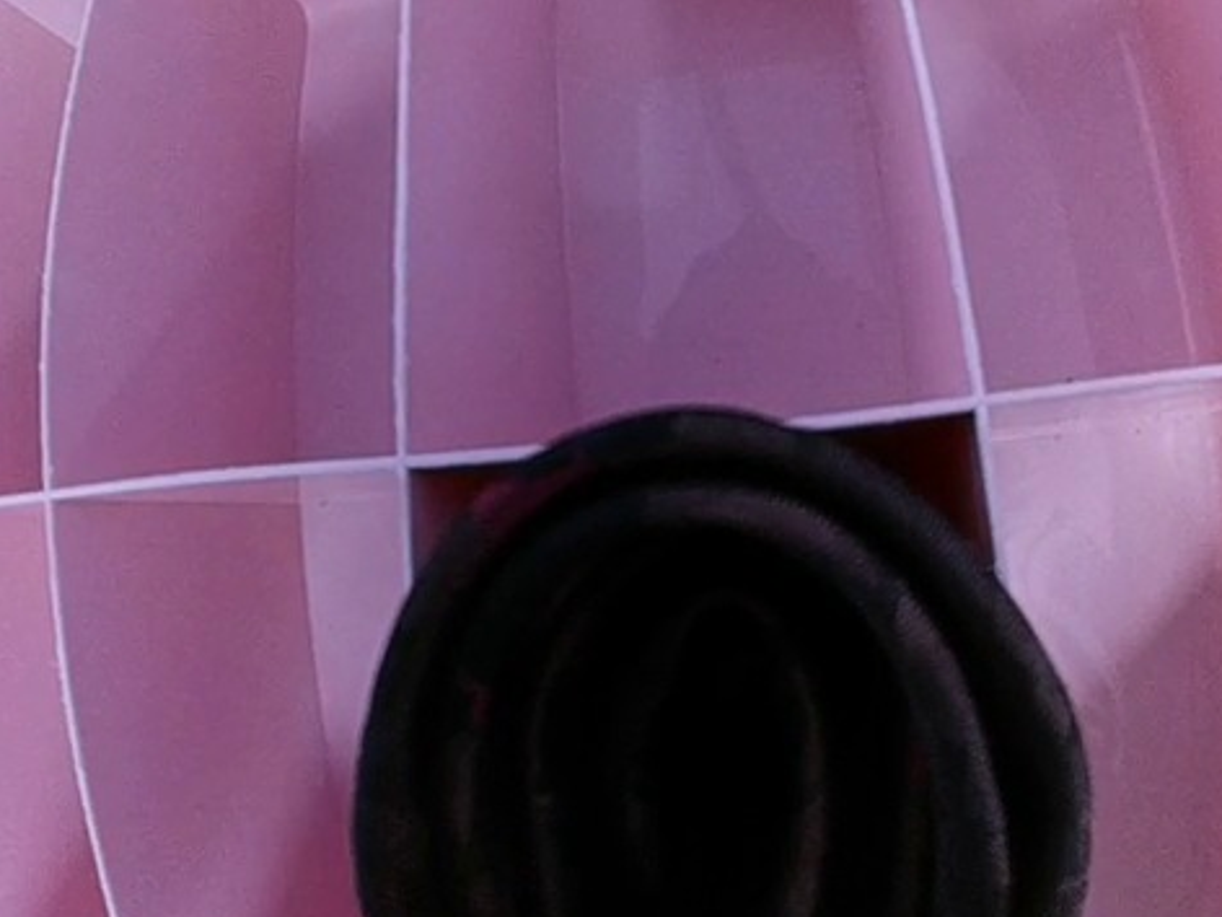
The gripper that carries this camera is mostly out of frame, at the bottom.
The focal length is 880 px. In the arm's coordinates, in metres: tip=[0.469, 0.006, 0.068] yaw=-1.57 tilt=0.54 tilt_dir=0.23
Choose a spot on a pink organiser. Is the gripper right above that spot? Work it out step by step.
Pink organiser: at (1055, 146)
Going straight down, the gripper lands at: (768, 758)
Offset right in the picture: about 0.057 m
Offset up in the picture: about 0.107 m
Picture right, in the arm's axes = (cos(yaw), sin(yaw)) = (cos(-1.57), sin(-1.57)) = (0.001, -1.000)
Picture up, in the arm's axes = (-sin(yaw), cos(yaw)) = (1.000, 0.001)
Move = offset right * picture right + offset up * picture up = 0.057 * (0.001, -1.000) + 0.107 * (1.000, 0.001) = (0.107, -0.057) m
Goal = tip + move = (0.469, 0.006) + (0.107, -0.057) = (0.576, -0.051) m
Distance to move = sqrt(0.107^2 + (-0.057)^2) = 0.121 m
Lined up (within 0.02 m)? 0.121 >= 0.02, so no
